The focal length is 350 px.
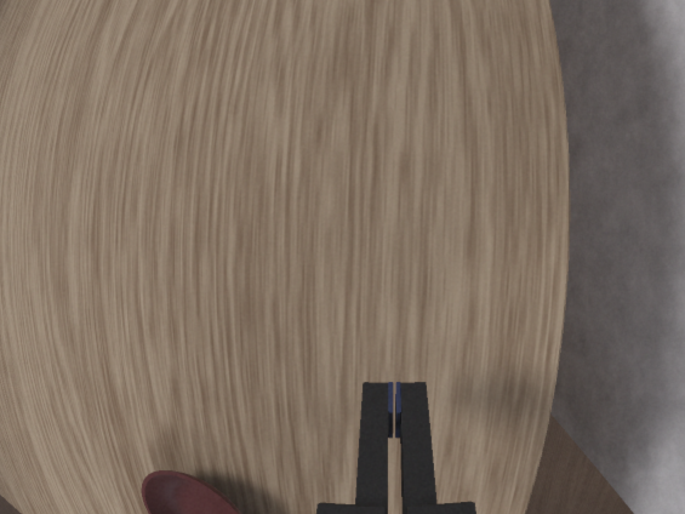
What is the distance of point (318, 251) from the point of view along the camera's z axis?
0.172 meters

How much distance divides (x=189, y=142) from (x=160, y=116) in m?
0.032

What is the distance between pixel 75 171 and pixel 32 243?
80 mm

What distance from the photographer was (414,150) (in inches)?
6.39

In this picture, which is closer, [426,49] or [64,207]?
[426,49]

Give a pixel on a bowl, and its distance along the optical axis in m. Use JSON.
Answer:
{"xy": [193, 510], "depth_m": 0.191}

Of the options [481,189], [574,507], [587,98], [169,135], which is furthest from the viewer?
[574,507]

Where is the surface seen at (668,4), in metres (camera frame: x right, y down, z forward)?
(0.445, -0.373, 0.251)

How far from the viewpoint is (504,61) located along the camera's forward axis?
5.99 inches

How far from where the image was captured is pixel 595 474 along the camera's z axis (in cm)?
95.4

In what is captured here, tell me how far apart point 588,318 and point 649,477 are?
345 mm

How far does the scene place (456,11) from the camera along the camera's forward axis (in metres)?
0.155

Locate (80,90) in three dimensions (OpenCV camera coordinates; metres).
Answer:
(-0.206, -0.126, 0.201)

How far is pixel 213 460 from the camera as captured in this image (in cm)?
18.9

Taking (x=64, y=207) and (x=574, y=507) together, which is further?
(x=574, y=507)

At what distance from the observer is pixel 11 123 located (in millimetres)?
222

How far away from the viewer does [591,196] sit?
577 mm

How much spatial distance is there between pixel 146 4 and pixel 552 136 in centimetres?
28.9
